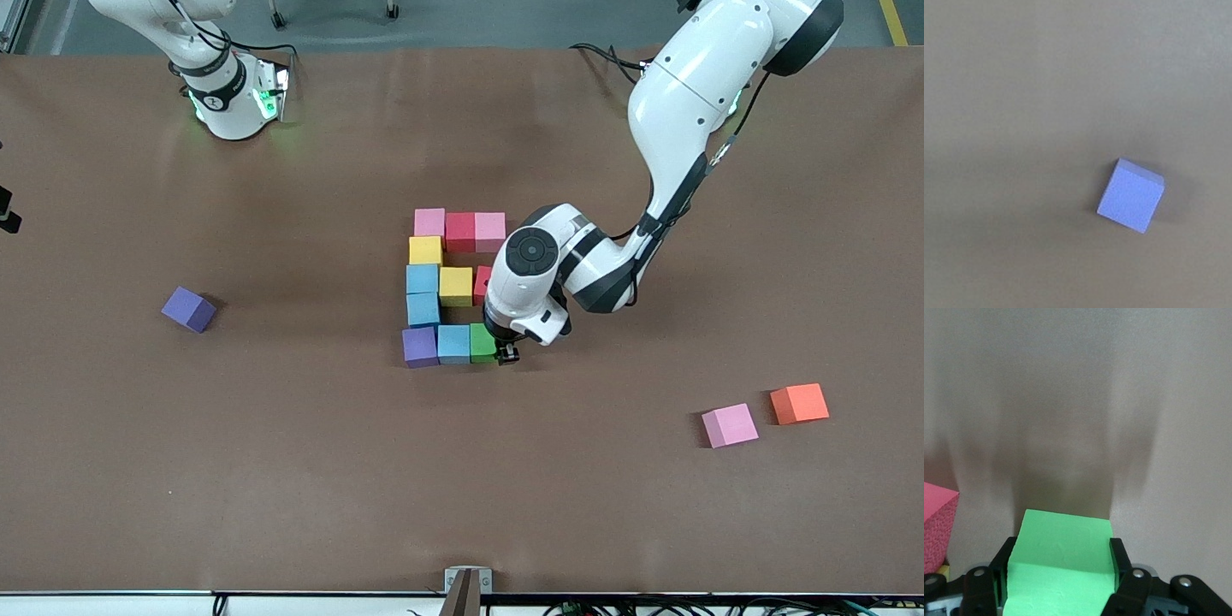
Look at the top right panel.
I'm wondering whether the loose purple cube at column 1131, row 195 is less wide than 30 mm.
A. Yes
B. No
B.
